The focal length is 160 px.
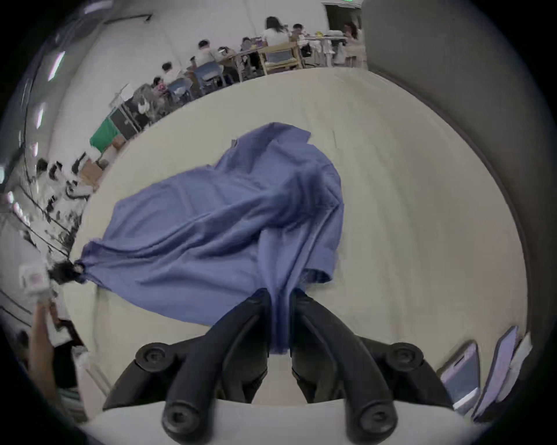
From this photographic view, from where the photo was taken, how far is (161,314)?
15.1 cm

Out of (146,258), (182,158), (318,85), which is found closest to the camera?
(146,258)

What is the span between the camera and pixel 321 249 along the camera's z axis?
0.172 m

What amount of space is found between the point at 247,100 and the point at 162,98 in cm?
365.5

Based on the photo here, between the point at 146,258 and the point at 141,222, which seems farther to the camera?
the point at 141,222

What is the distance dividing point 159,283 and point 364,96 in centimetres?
64.5

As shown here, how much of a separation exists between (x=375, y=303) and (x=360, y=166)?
194 millimetres

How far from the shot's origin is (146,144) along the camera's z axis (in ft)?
2.113

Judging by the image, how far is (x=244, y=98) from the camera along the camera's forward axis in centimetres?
52.3

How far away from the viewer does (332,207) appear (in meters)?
0.172

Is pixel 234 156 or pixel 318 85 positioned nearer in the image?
pixel 234 156

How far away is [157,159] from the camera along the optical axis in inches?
17.35

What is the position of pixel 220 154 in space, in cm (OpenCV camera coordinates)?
(-12.5, -14.8, 32.7)

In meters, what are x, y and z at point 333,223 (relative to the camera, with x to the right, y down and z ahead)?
(0.059, 0.000, 0.172)

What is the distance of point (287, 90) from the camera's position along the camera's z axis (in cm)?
47.2

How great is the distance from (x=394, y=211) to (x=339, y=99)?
385mm

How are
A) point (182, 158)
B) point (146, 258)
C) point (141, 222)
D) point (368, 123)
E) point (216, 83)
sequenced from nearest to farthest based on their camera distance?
point (146, 258) < point (141, 222) < point (368, 123) < point (182, 158) < point (216, 83)

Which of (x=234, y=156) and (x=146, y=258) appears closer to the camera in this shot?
(x=146, y=258)

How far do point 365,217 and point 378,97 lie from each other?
45.4 centimetres

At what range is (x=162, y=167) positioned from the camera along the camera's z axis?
0.397 metres

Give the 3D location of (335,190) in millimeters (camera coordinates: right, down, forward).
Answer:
(67, -38, 183)

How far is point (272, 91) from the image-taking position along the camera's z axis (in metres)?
0.501

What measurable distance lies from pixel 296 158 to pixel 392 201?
145 millimetres
